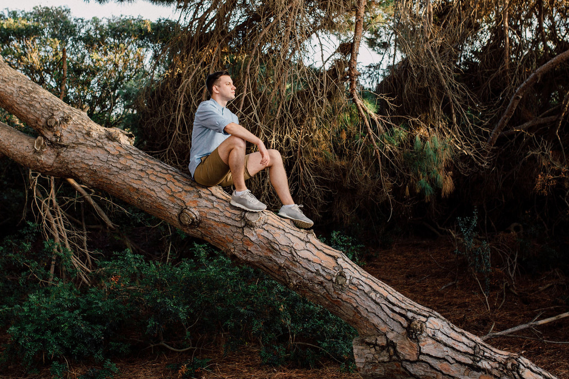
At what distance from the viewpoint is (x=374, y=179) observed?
6.28m

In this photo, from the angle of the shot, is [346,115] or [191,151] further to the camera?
[346,115]

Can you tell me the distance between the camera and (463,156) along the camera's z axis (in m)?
6.72

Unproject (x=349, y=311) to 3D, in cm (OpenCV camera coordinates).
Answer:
(46, 88, 380)

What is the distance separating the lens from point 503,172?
267 inches

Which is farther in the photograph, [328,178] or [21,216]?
[21,216]

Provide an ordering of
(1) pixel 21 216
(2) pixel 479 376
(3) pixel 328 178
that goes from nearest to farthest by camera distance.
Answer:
(2) pixel 479 376, (3) pixel 328 178, (1) pixel 21 216

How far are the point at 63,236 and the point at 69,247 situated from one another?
0.22 m

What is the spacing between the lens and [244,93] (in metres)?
4.80

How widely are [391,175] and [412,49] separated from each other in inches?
74.4

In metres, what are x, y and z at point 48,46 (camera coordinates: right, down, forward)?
(-3.46, -2.10, 7.47)

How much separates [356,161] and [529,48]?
2672mm

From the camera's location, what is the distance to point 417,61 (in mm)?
5207

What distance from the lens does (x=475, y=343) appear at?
12.2ft

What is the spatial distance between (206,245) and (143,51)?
3.64m

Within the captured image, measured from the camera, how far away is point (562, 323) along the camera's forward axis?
17.6ft

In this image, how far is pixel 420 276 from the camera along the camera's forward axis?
7.03 m

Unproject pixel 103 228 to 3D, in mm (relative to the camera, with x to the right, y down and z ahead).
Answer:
(-2643, 559, 7581)

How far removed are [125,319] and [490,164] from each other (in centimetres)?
467

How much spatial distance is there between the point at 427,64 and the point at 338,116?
1.12 metres

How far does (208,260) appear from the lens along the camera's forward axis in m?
6.07

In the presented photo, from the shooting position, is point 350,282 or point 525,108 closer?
point 350,282

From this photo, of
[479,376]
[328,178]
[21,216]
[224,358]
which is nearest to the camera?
[479,376]
